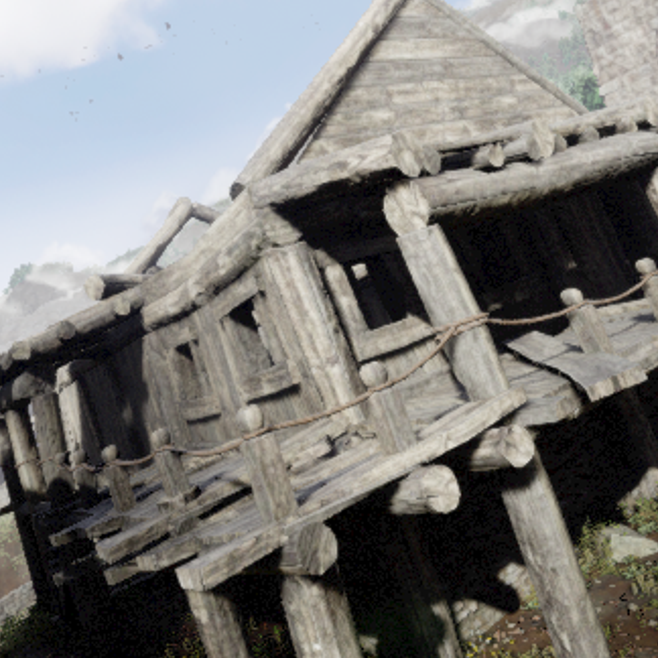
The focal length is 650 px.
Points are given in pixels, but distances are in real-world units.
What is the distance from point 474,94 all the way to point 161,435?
7978 millimetres

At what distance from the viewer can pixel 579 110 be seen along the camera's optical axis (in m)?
12.7

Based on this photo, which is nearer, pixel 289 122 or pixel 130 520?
pixel 130 520

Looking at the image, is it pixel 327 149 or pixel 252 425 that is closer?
pixel 252 425

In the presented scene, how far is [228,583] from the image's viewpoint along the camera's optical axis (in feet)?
20.5

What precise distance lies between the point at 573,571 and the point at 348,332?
3.66m

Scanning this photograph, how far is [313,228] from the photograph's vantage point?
8.08 metres

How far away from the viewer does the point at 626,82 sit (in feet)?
76.9

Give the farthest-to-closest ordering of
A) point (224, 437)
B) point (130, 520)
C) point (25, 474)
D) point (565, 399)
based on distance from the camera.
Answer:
point (25, 474) → point (224, 437) → point (130, 520) → point (565, 399)

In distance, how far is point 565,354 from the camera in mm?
7235

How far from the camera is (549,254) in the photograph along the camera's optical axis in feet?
33.5

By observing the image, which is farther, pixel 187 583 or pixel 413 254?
pixel 413 254

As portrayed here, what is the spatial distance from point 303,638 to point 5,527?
25462 mm

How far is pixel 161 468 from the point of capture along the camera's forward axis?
6.32 metres

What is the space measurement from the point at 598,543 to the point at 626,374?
4.27 meters

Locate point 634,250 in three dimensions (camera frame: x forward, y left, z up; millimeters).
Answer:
(13933, -6280, 1604)

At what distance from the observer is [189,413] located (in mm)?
10604

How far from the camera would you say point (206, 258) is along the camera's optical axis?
914 cm

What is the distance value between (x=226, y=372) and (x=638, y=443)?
20.5ft

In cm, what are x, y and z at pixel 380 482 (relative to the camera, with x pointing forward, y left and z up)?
(457, -35, -108)

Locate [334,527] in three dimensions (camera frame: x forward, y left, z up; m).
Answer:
(8.09, -0.04, -2.48)

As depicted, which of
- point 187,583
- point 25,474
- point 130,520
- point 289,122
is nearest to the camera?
point 187,583

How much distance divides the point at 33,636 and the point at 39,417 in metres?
4.86
